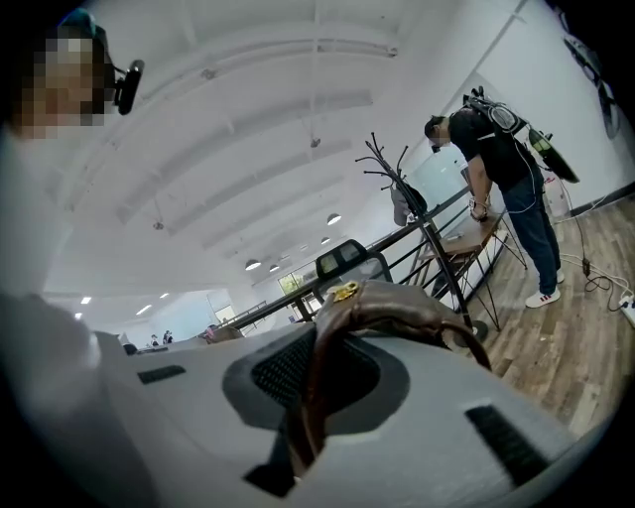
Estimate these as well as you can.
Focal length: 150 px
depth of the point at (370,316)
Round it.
0.1 m
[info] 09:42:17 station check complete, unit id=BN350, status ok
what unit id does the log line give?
it's BN350
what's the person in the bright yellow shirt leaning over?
the person leaning over the table is actually wearing a black shirt.
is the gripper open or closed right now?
can't tell, since the gripper's jaws aren't clearly visible here.
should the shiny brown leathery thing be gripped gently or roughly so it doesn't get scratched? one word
gently
